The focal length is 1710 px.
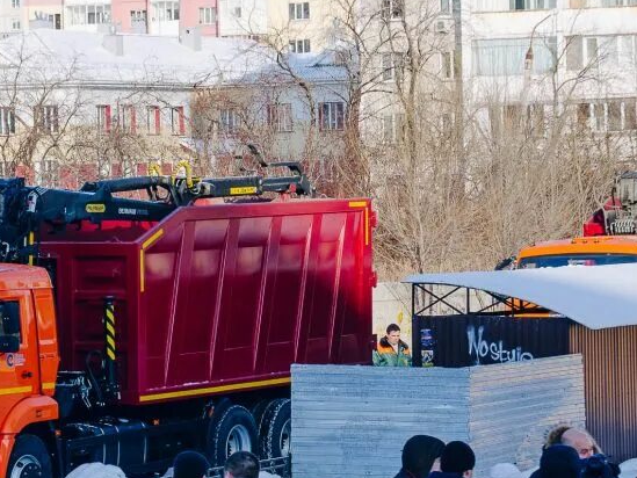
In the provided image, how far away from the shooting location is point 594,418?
18547 millimetres

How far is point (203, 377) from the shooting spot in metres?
18.9

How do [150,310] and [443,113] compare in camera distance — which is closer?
[150,310]

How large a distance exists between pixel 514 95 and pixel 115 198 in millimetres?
24103

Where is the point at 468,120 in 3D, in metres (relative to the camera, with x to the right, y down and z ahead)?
(3.35, -2.66, 38.35)

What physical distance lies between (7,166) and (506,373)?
99.7ft

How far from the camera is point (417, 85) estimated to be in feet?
131

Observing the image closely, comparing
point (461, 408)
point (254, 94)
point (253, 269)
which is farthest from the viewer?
point (254, 94)

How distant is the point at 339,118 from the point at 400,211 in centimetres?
688

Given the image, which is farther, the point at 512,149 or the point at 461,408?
the point at 512,149

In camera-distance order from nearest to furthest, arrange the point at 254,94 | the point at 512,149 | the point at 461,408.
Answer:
the point at 461,408 → the point at 512,149 → the point at 254,94

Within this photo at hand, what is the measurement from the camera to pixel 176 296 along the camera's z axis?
18.3 meters

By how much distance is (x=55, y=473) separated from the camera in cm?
1724

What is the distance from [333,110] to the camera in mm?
44995

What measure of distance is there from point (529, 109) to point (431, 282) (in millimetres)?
22282

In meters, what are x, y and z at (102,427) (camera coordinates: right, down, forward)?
(-2.25, 1.97, 17.95)

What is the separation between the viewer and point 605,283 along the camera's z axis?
63.5ft

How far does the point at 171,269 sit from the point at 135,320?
2.53 ft

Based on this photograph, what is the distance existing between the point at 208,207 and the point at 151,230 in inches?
44.4

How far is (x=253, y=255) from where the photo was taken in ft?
64.6

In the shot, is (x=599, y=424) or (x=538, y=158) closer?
(x=599, y=424)

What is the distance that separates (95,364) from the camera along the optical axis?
59.3 ft

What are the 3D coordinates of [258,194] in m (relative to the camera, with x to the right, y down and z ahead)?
(-0.74, -0.55, 21.14)
